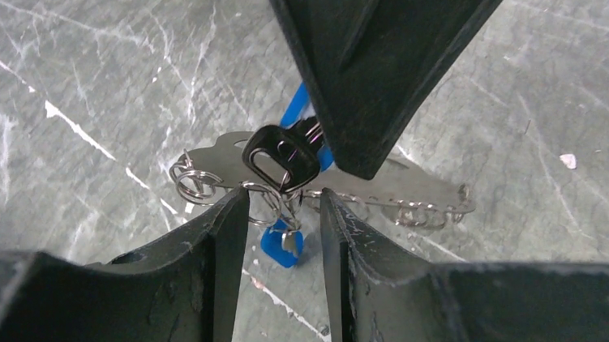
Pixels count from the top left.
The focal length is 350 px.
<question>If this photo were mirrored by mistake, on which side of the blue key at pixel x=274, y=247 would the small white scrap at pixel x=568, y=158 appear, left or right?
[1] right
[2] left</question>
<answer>2</answer>
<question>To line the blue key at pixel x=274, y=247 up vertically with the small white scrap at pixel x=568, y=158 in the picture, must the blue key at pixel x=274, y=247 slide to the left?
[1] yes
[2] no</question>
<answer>2</answer>
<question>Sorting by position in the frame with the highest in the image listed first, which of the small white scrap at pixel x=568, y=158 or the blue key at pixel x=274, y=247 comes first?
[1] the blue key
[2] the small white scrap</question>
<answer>2</answer>
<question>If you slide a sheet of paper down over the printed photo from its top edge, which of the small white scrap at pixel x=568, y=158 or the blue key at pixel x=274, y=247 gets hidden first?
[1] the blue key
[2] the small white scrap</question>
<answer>2</answer>
